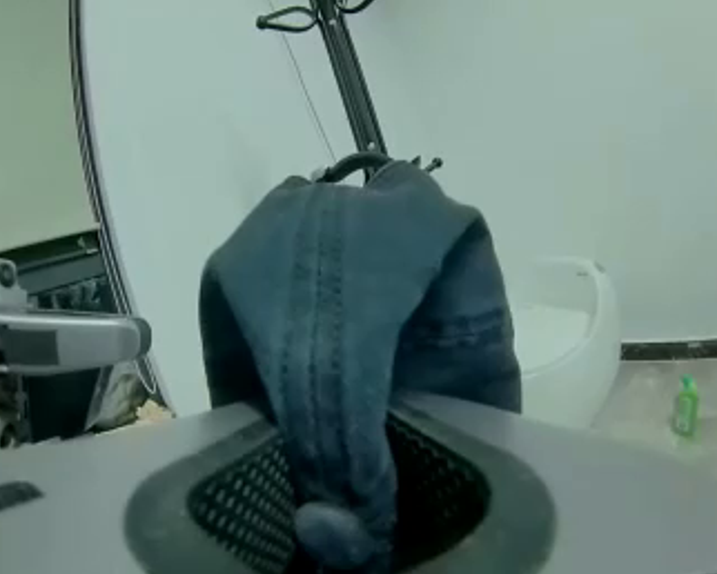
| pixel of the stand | [344, 38] |
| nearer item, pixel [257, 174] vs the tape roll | Can't see any tape roll. |
